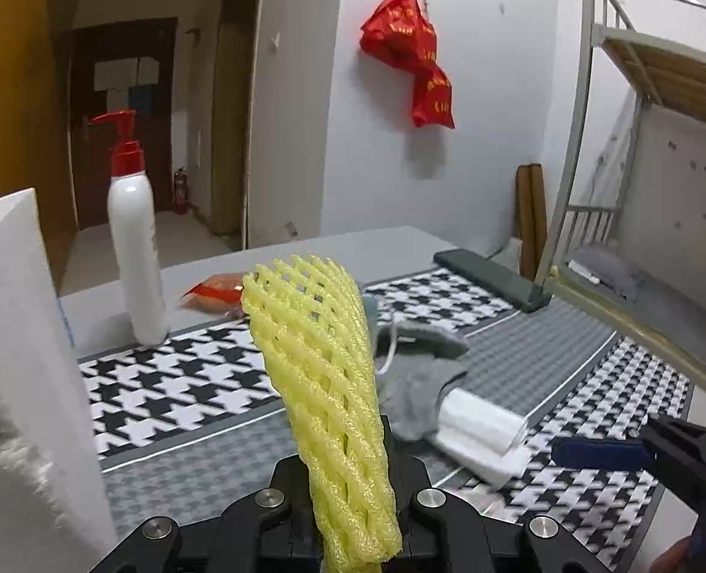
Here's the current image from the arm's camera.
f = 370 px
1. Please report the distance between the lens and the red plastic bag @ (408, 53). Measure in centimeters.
Maybe 119.9 centimeters.
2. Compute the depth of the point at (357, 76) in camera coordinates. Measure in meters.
Estimated at 1.241 meters.
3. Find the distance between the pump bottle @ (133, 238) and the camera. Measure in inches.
Its depth is about 9.6 inches.
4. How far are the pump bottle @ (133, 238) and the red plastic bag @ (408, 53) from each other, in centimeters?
I'd say 134.0 centimeters.
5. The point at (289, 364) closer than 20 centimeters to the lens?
yes
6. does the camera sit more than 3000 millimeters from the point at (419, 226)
no
